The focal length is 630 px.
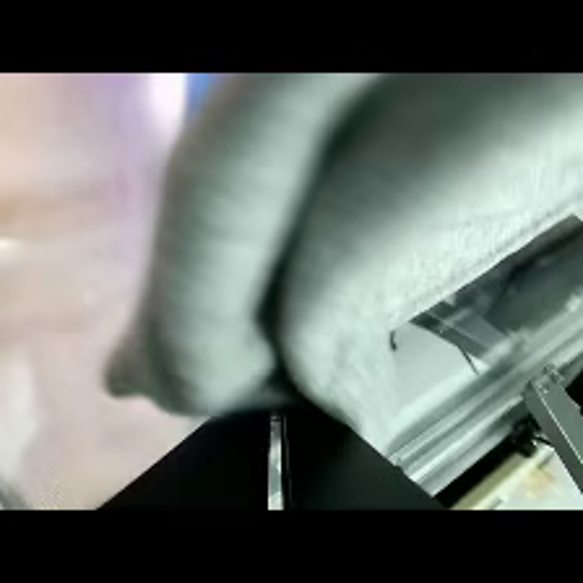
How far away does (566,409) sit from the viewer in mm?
456

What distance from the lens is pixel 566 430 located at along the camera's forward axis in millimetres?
447

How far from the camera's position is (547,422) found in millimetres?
451
